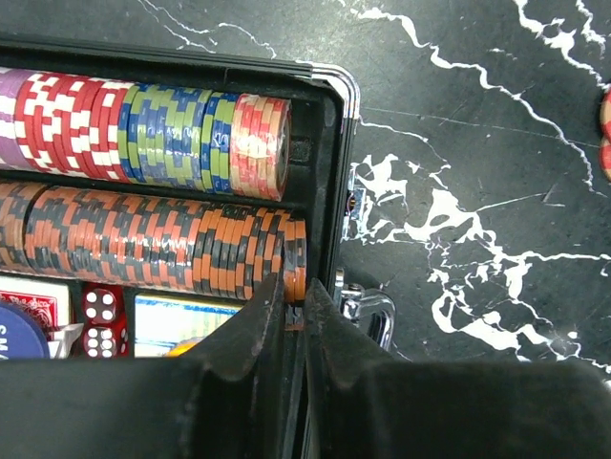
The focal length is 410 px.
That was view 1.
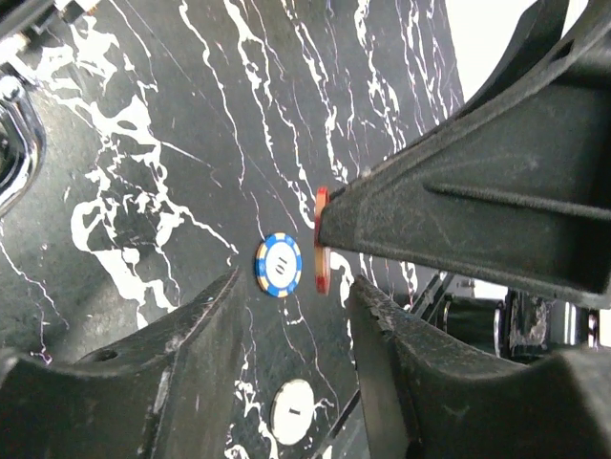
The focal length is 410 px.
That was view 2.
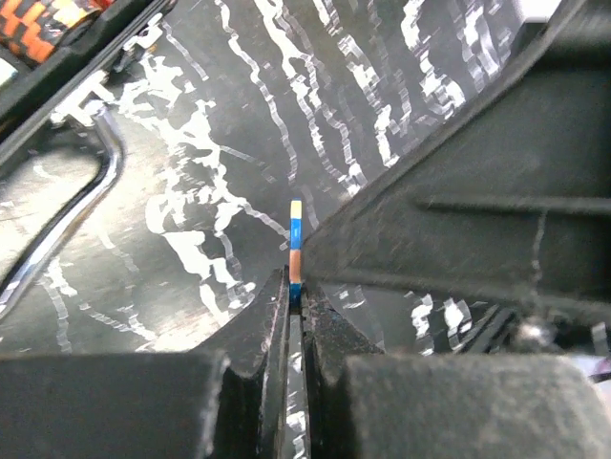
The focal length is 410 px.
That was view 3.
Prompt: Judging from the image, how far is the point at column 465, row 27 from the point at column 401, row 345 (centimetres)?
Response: 33.8cm.

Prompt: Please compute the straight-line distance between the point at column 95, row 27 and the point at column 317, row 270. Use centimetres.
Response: 15.0cm.

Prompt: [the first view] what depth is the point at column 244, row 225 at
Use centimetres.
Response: 16.0cm.

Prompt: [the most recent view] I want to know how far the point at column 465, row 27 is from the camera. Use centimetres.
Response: 43.4cm.

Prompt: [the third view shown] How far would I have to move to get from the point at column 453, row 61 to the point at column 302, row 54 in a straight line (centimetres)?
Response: 19.3cm.

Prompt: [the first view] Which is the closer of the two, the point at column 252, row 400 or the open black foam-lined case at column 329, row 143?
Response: The point at column 252, row 400.

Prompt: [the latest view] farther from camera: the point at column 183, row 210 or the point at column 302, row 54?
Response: The point at column 302, row 54.

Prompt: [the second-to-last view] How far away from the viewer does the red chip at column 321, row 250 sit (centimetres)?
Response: 13.7cm.

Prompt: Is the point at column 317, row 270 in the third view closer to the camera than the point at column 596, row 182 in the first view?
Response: Yes.

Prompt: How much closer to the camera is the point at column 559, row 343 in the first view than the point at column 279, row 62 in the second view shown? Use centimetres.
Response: 5.9cm.

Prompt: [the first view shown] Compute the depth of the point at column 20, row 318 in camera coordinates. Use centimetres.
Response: 17.7cm.

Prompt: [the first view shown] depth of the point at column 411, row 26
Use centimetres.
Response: 18.1cm.

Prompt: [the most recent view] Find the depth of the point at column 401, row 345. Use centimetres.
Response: 31.1cm.

